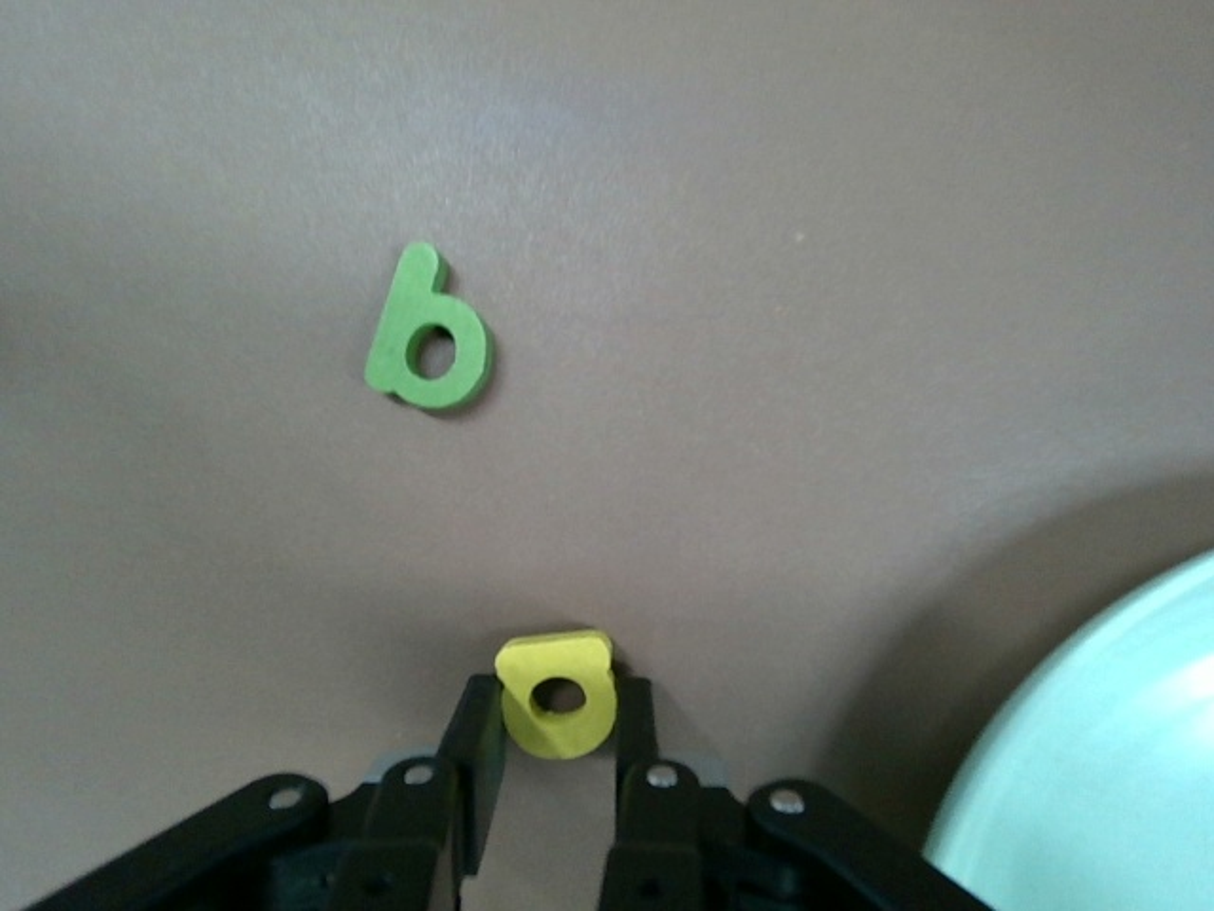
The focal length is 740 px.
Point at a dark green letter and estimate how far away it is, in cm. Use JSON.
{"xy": [427, 333], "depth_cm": 16.0}
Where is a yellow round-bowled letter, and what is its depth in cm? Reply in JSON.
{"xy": [556, 691], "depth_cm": 15.9}
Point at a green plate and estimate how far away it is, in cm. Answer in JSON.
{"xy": [1120, 779], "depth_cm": 15.0}
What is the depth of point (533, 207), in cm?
16.0
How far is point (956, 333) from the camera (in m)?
0.16
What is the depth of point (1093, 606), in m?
0.15
